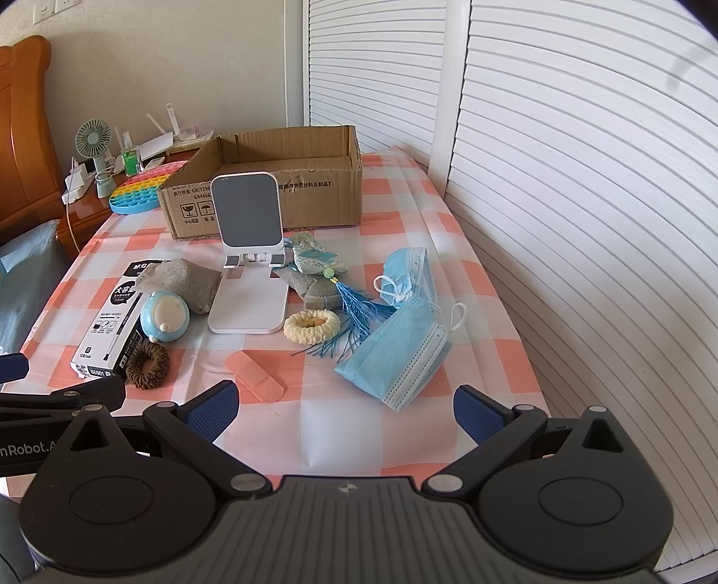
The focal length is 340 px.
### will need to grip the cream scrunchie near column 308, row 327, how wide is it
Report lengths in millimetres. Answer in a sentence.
The width of the cream scrunchie near column 308, row 327 is 47 millimetres.

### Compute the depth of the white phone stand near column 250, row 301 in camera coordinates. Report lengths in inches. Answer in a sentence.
The estimated depth of the white phone stand near column 250, row 301 from the camera is 12.3 inches.

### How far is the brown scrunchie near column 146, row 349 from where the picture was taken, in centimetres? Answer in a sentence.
The distance between the lens and the brown scrunchie near column 146, row 349 is 25.8 centimetres.

